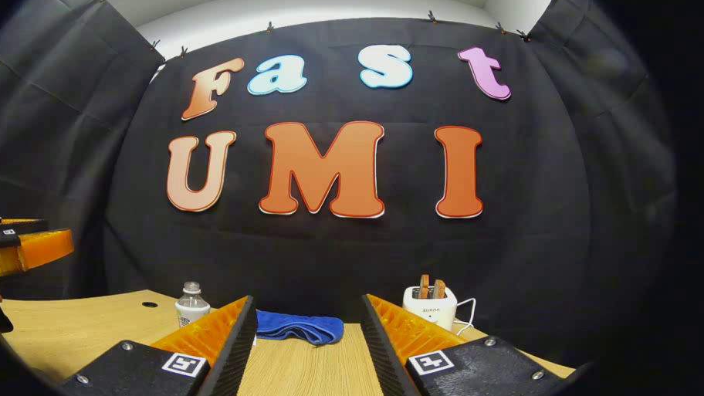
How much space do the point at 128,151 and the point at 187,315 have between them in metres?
0.981

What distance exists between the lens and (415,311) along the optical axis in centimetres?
45.1

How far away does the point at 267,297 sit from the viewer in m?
0.665

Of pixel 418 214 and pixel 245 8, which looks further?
pixel 245 8

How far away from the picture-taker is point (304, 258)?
26.63 inches

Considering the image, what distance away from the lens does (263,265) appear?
675mm

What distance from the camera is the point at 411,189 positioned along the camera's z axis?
0.682 meters

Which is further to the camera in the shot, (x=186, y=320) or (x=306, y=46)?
(x=306, y=46)

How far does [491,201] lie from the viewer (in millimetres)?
645

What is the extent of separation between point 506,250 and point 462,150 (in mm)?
361

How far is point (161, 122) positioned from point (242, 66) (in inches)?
17.94

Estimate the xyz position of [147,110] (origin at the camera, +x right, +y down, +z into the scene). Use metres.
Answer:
(-0.957, -0.483, 0.806)

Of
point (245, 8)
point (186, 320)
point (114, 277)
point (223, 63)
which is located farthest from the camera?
point (245, 8)

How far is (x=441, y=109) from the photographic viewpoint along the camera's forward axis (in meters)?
0.722

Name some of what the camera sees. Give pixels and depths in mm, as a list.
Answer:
- white toaster (431, 305): 444 mm
- blue cloth (298, 327): 535 mm

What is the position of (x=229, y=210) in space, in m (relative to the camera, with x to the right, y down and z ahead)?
(-0.377, 0.046, 0.698)

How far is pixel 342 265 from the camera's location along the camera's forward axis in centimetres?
67.2

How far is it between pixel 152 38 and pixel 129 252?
173.6 centimetres
